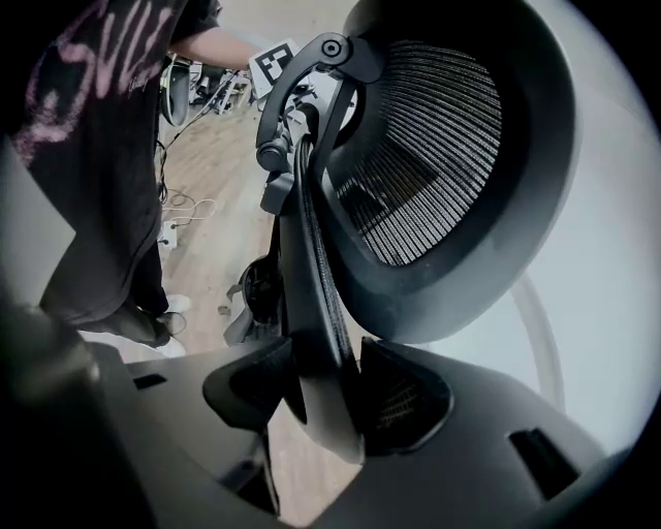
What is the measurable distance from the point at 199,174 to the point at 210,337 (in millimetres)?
1475

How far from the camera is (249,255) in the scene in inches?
44.34

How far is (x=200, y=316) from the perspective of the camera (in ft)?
2.370

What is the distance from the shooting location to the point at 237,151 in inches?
65.63

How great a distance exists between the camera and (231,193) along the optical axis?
50.93 inches

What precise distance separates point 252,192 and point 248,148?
112.0 centimetres

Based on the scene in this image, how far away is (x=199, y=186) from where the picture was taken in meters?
1.076

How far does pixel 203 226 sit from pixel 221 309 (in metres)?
0.642

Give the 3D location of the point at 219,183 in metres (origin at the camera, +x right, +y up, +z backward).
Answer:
(-1.101, 0.782, -1.245)

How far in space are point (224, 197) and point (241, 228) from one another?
385mm

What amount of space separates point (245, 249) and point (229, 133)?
2.220 meters

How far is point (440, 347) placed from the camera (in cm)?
111.1

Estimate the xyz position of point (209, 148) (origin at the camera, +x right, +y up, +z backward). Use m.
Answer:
(-1.486, 1.395, -1.348)

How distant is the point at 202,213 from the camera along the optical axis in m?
1.004

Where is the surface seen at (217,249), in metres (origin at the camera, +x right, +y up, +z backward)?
(-0.814, 0.095, -0.969)

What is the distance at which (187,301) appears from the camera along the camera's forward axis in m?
0.700

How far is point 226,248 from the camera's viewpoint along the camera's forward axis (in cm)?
102.2
